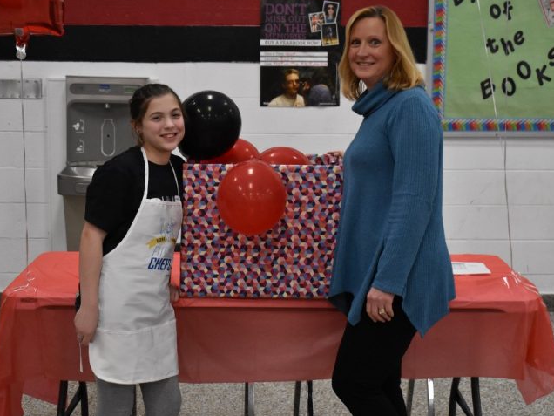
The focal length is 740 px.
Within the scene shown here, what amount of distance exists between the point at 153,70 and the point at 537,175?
220 centimetres

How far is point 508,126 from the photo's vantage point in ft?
13.4

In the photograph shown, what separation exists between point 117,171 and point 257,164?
1.22 ft

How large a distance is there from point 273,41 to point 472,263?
75.4 inches

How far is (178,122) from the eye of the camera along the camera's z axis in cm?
197

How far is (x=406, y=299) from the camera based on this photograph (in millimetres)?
1813

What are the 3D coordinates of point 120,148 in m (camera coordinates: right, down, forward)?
(-0.82, -0.31, 3.90)

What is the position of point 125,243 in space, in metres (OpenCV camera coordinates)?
(-0.39, 0.09, 1.90)

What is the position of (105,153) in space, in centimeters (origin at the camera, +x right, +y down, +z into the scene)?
(-90, -28, 389)

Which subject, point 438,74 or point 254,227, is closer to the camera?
point 254,227

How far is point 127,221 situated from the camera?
1902 millimetres

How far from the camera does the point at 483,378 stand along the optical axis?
3.29m

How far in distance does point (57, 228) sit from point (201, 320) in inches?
84.9

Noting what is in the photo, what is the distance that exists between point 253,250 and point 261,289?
0.40ft

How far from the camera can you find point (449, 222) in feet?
13.7

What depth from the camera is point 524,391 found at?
7.44ft

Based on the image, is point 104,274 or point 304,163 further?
point 304,163

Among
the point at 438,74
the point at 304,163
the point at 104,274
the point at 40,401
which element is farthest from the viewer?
the point at 438,74

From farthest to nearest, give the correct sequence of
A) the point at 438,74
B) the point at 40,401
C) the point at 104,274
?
the point at 438,74 > the point at 40,401 > the point at 104,274

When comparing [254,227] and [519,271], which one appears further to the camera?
[519,271]

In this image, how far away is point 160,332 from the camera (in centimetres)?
198

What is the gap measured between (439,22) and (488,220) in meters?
1.13

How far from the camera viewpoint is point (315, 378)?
2.25 metres
